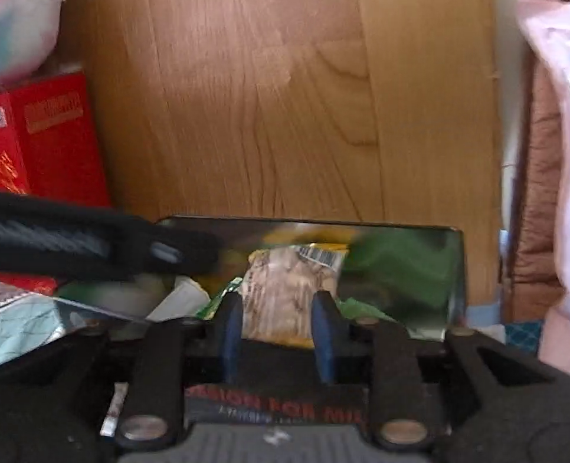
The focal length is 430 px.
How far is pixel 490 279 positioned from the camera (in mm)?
313

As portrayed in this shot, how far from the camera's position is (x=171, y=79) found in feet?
1.140

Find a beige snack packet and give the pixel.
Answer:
(285,285)

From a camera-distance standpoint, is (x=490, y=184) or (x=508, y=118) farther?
(x=490, y=184)

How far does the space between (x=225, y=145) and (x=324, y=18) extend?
0.137 metres

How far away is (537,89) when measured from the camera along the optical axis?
24.9cm

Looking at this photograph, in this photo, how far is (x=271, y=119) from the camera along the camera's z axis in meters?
0.334

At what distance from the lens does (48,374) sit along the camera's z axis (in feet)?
0.236

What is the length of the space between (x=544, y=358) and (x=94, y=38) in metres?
0.440

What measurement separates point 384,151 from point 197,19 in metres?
0.179

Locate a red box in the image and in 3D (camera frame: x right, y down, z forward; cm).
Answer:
(37, 138), at (-21.1, -7.6, 32.7)

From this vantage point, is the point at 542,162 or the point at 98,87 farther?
the point at 98,87

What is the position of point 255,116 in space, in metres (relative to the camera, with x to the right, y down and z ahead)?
(-0.023, -0.090, 0.337)

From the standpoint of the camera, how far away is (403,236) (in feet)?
0.815

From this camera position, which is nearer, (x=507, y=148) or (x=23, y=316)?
(x=507, y=148)

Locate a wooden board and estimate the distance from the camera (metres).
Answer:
[226,26], 0.307 metres

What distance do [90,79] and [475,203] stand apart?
363 mm

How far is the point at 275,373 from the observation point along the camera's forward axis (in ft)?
0.561

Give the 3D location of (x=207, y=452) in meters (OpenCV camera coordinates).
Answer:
(-0.010, 0.030, 0.054)

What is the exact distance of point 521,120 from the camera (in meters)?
0.269
